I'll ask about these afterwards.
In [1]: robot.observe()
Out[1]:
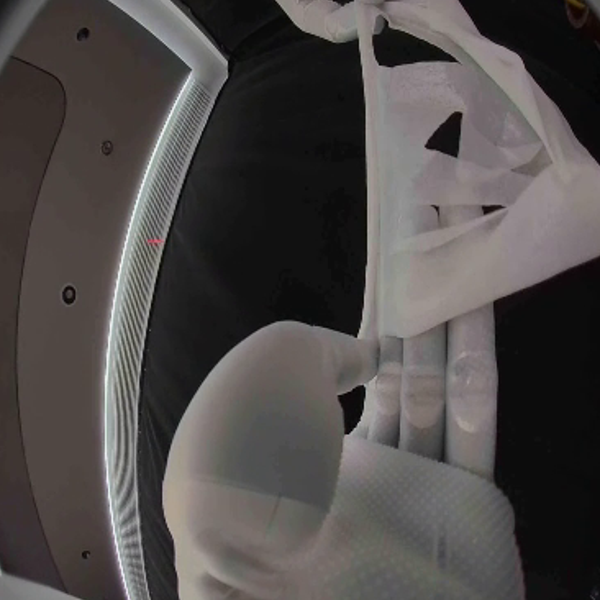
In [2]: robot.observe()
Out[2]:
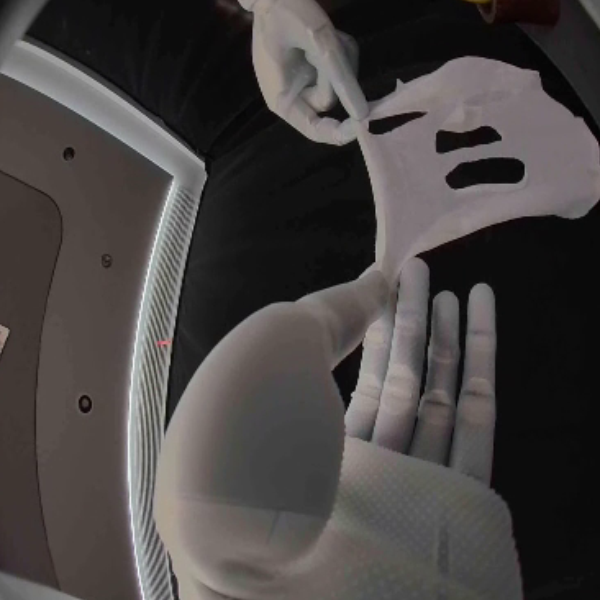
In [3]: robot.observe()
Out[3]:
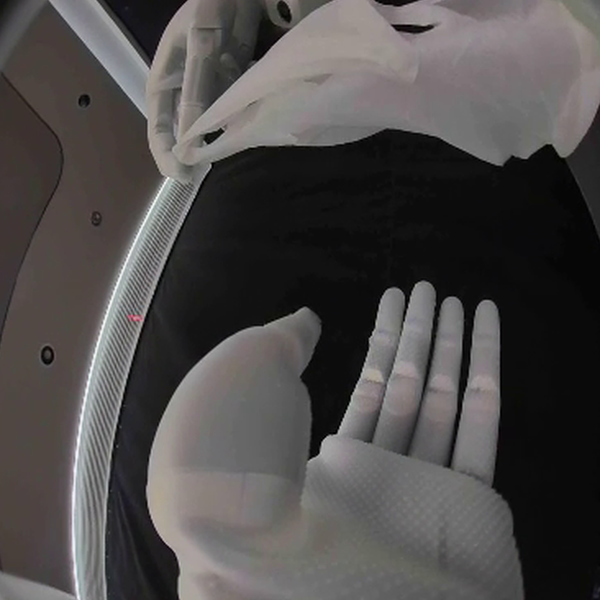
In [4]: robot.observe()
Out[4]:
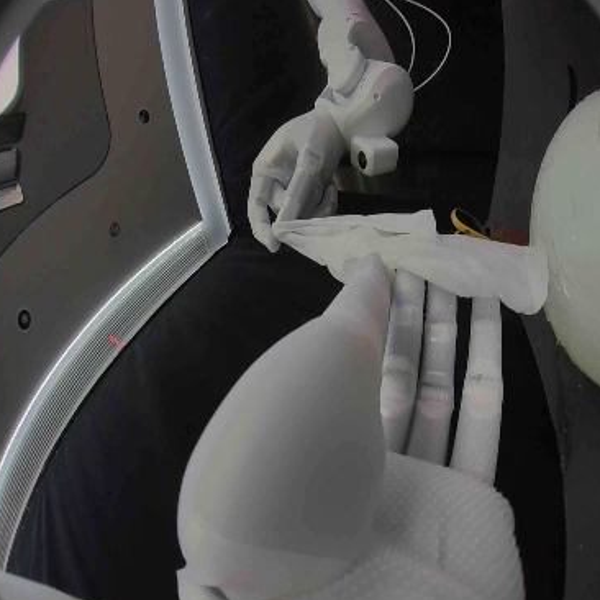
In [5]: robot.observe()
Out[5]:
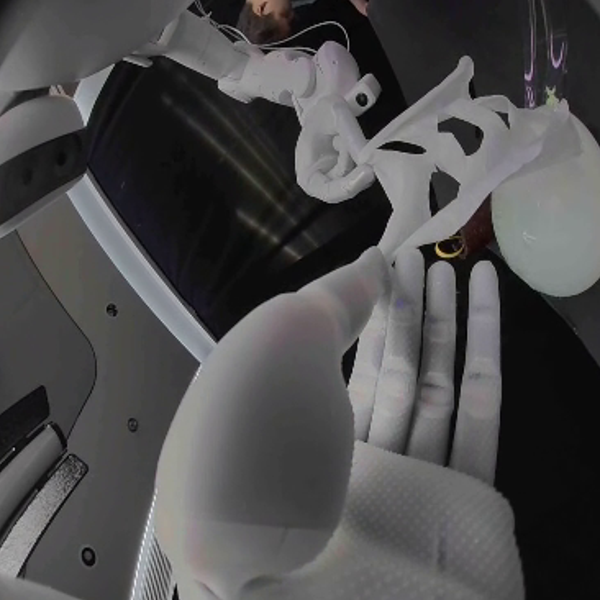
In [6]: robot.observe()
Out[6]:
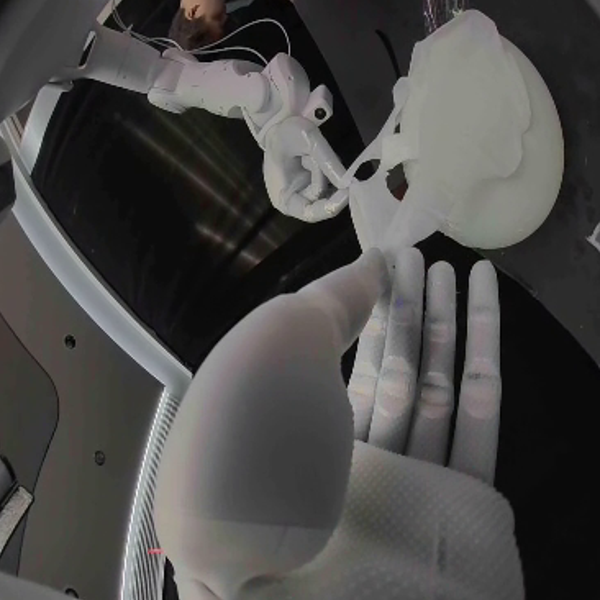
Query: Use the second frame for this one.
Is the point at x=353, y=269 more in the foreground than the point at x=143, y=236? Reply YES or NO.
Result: YES.
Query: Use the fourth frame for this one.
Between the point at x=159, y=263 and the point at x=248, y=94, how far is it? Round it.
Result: ~94 centimeters.
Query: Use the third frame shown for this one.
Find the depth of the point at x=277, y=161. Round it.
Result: ~102 centimeters.
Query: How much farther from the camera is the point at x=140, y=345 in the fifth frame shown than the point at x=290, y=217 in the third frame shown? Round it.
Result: 28 centimeters.
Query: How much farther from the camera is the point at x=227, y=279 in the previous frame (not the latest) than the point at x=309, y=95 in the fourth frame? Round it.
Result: 44 centimeters.
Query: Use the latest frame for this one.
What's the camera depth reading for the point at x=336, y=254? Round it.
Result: ~118 centimeters.
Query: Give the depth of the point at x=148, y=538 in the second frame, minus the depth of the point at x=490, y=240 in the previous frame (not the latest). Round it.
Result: 53 centimeters.
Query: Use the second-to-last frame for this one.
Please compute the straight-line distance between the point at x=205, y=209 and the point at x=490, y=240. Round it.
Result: ~131 centimeters.
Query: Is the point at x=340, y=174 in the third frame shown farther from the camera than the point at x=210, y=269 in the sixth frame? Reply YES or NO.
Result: NO.
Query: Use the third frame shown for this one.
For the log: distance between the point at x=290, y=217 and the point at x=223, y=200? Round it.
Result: ~51 centimeters.
